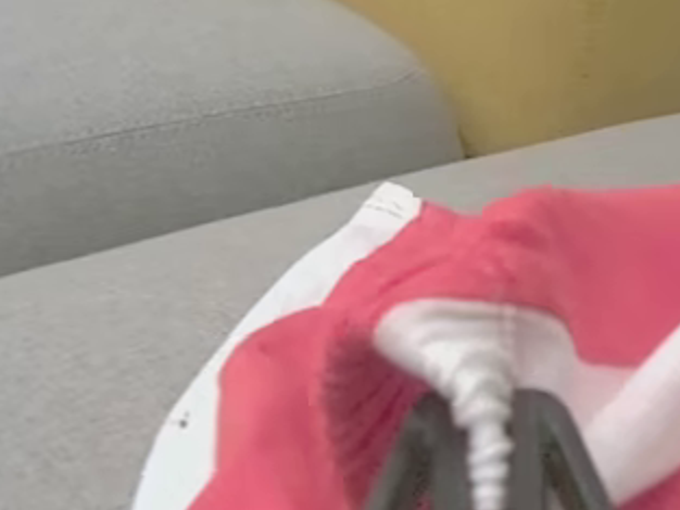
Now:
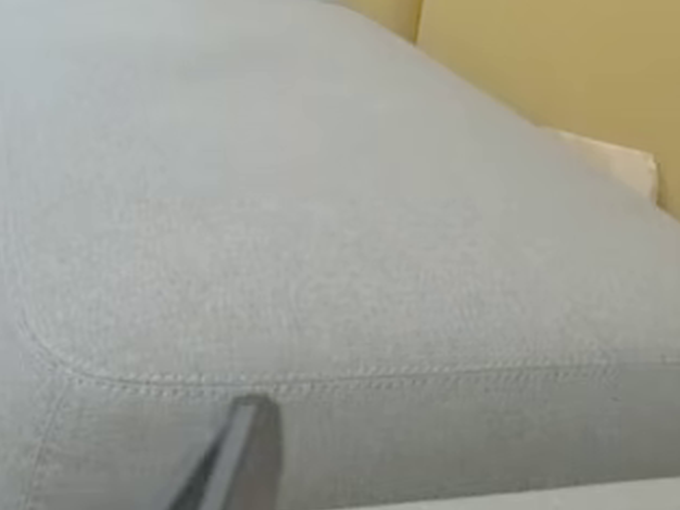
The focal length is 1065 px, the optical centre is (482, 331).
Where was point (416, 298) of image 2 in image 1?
out of view
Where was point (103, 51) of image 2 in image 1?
out of view
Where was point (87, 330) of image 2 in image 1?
out of view
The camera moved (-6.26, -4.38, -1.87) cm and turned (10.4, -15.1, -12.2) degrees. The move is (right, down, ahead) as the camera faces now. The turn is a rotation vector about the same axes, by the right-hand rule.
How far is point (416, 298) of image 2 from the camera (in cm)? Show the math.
In image 1: out of view, so can't triangulate
Depth ≈ 62.7 cm
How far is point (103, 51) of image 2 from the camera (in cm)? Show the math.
In image 1: out of view, so can't triangulate
Depth ≈ 97.8 cm
